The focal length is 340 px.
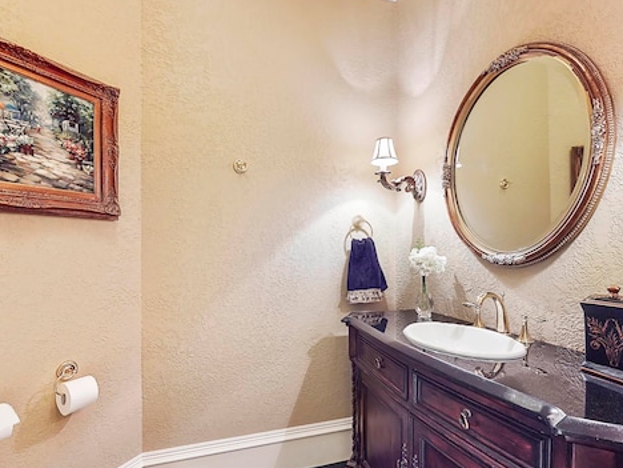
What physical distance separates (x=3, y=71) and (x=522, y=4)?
1.98 m

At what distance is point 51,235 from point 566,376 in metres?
1.84

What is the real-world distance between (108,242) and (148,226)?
0.69ft

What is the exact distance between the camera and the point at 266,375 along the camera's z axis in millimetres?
1871

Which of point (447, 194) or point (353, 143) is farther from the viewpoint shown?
point (353, 143)

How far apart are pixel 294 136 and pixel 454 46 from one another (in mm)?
941

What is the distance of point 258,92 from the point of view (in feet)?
6.35

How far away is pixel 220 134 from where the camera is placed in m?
1.84

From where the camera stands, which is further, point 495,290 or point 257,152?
point 257,152

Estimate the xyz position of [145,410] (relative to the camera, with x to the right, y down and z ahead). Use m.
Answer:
(-0.85, 0.90, 1.66)

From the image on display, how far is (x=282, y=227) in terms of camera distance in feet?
6.33

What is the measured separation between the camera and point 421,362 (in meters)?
1.09

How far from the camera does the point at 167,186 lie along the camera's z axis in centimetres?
174

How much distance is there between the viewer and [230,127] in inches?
73.4

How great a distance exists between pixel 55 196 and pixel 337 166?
55.6 inches

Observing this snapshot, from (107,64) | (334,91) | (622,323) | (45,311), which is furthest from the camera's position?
(334,91)

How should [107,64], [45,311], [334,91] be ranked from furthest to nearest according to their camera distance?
[334,91], [107,64], [45,311]

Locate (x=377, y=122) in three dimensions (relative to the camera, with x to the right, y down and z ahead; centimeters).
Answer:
(42, -71, 219)

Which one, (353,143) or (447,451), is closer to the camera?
(447,451)

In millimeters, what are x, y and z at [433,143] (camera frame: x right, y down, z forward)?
(678, -498, 1901)

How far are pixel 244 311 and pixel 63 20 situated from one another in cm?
152

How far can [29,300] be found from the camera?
4.11 ft

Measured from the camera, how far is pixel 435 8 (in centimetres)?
190
